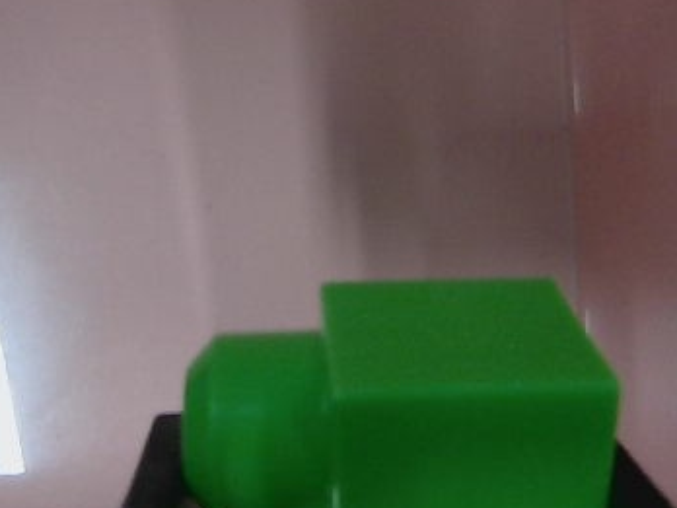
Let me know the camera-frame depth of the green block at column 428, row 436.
4.7 inches
